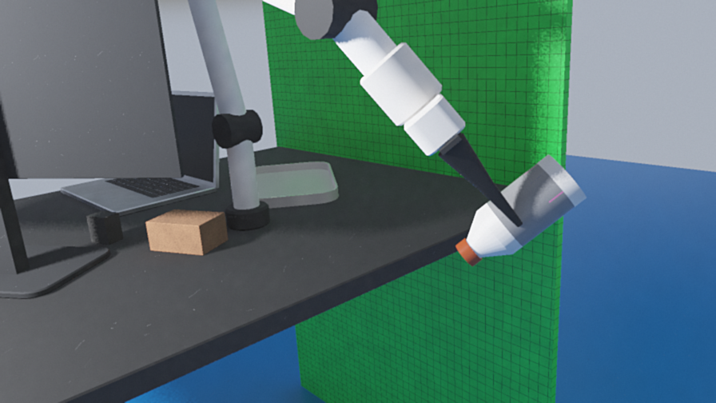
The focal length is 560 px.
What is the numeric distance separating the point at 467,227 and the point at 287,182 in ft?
1.639

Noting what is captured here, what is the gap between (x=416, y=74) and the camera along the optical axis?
56.0cm

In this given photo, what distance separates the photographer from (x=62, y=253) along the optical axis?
2.891 ft

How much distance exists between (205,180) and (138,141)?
0.533m

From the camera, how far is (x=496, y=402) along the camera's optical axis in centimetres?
131.1

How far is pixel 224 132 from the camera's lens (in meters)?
0.926

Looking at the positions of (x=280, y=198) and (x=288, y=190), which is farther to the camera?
(x=288, y=190)

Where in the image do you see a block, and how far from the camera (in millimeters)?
(105, 227), 931 millimeters

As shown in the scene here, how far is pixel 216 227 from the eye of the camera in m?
0.893

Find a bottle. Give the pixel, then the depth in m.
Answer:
(530,205), 0.580 m

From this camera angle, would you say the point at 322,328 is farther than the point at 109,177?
Yes

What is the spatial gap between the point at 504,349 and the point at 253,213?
66.5cm

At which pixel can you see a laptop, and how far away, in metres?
[165, 190], 1.226 metres

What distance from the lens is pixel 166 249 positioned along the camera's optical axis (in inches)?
34.93

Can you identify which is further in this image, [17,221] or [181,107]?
[181,107]

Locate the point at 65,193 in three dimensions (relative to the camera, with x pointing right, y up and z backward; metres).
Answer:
(-0.679, 0.018, -1.298)

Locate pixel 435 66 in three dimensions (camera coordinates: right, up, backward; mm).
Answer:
(168, 293, -1218)

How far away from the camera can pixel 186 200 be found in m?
1.188

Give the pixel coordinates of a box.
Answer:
[187, 232]

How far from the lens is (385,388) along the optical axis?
5.326ft
